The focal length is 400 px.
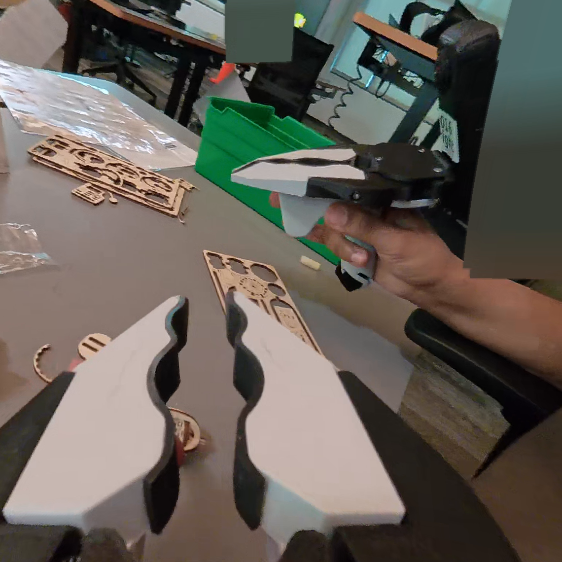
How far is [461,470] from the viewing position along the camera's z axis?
1491 millimetres

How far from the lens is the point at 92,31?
396.1cm

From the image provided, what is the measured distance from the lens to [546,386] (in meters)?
0.404

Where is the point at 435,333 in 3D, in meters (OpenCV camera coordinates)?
(0.145, 0.055, 0.421)

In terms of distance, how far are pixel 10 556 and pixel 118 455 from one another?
0.022 m

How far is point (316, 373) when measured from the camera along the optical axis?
94 mm

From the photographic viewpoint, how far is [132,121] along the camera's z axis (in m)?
0.675

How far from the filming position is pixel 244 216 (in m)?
0.564

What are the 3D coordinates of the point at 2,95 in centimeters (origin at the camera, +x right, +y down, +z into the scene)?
(-37.6, -24.7, 50.7)

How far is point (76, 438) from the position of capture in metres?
0.067

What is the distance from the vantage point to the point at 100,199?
404 millimetres

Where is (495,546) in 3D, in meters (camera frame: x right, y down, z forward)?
(0.032, 0.041, 0.062)

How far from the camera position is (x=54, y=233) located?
32.4cm

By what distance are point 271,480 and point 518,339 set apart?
0.392 m
